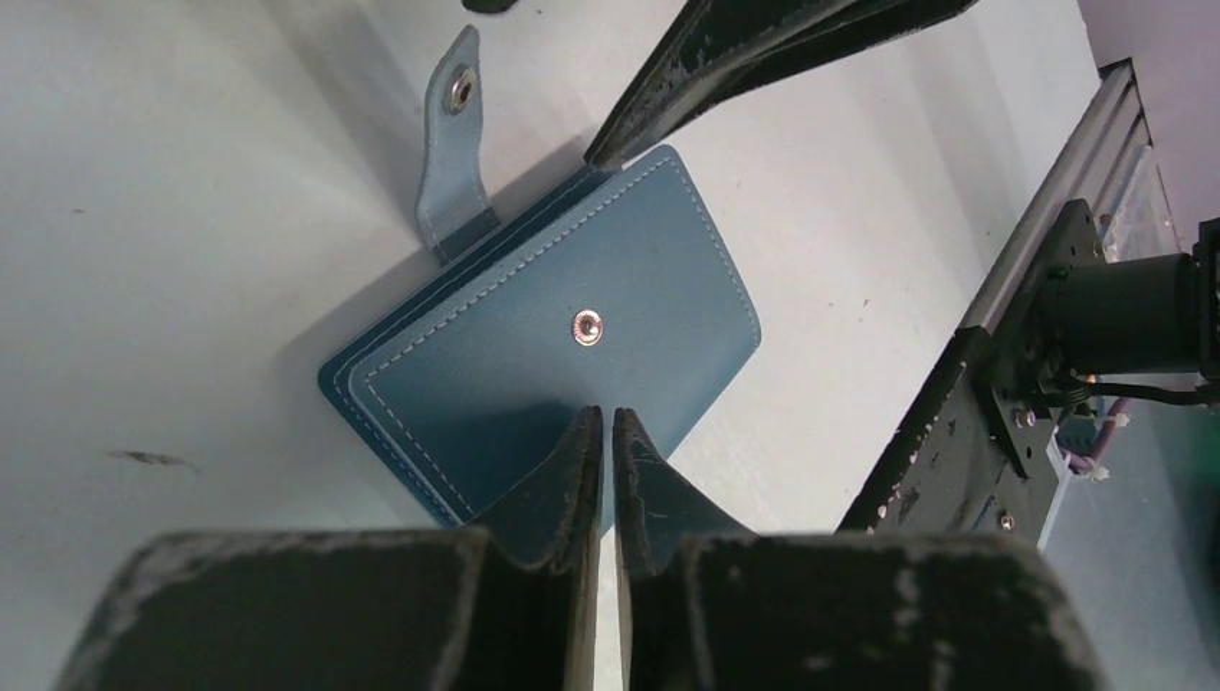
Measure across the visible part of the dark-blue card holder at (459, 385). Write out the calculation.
Actual size ≈ 10.7 cm
Edge pixels: (396, 474), (723, 241)
Size in the image = sqrt((723 - 396)^2 + (474 - 241)^2) = 402 px
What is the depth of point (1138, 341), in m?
0.314
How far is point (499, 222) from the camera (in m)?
0.163
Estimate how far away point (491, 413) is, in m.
0.137
